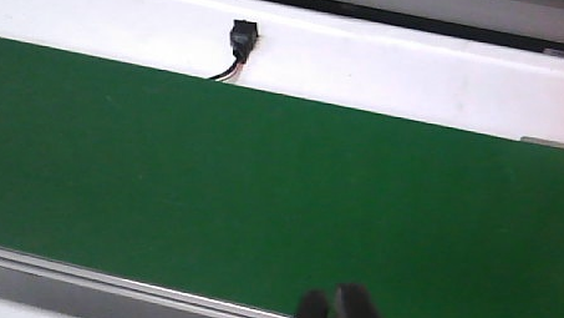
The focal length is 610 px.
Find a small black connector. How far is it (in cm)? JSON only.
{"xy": [244, 34], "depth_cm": 50.0}
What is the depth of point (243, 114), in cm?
37.5
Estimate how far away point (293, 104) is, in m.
0.38
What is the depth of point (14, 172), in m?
0.34
